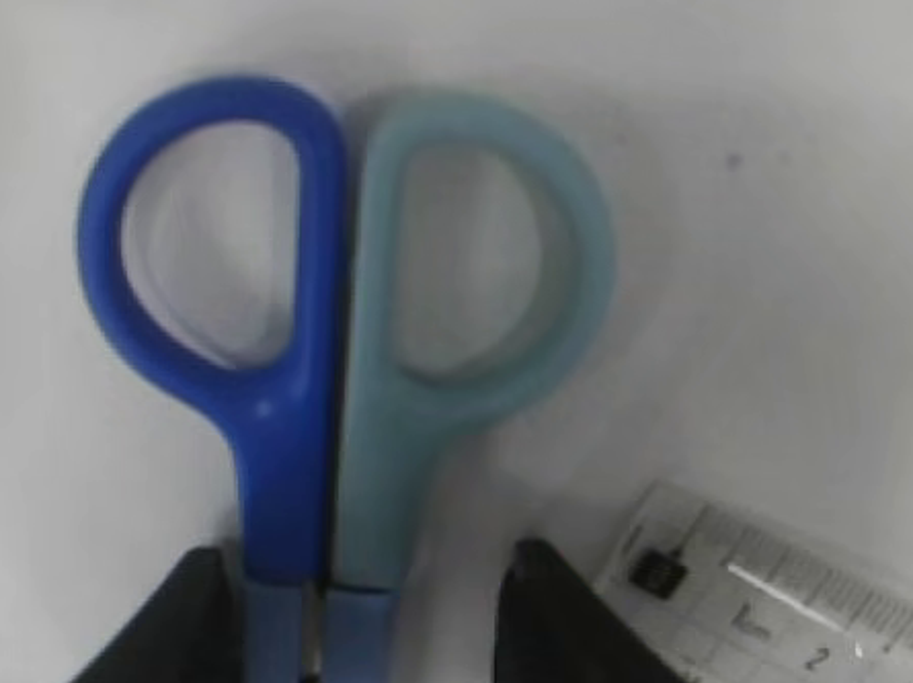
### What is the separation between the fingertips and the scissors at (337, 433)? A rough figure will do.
The gap is 2 cm.

